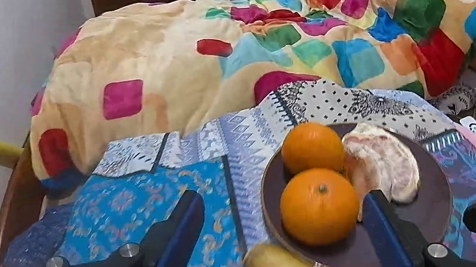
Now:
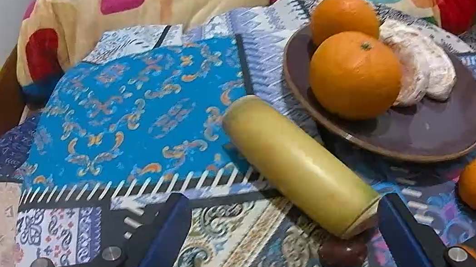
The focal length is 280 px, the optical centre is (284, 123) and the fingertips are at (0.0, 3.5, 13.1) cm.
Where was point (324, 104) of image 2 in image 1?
[294, 235]
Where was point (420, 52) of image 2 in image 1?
[384, 165]
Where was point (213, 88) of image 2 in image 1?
[207, 216]
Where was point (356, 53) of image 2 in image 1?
[314, 200]
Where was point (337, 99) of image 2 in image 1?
[303, 234]
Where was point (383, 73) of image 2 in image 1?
[337, 214]
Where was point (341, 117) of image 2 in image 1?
[308, 244]
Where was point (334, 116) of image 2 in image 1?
[302, 244]
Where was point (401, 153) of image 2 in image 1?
out of view
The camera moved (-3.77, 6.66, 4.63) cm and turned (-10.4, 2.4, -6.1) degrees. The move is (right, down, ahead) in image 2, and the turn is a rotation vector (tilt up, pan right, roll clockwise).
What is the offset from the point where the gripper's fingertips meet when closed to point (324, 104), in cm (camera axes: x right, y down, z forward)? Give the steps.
Match in image 1: (294, 235)
Lens distortion: too large to triangulate
Depth by eye ≈ 18.9 cm
Right of the camera = (x − centre x) × depth / focal length = (324 − 284) × 18.9 / 280 = 2.7 cm
Down from the camera = (y − centre y) × depth / focal length = (104 − 123) × 18.9 / 280 = -1.3 cm
From the fingertips = (right, down, depth) − fingertips = (2.7, -1.3, 18.9) − (0.0, 3.5, 13.1) = (2.7, -4.8, 5.8) cm
Would closing now pinch that exact spot? no
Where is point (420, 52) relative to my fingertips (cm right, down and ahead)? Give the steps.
Match in image 1: (384, 165)
Lens distortion: too large to triangulate
Depth by eye ≈ 22.2 cm
Right of the camera ≈ 12.1 cm
Down from the camera ≈ -6.2 cm
From the fingertips = (right, down, depth) − fingertips = (12.1, -6.2, 22.2) − (0.0, 3.5, 13.1) = (12.1, -9.7, 9.1) cm
Would closing now pinch that exact spot? no
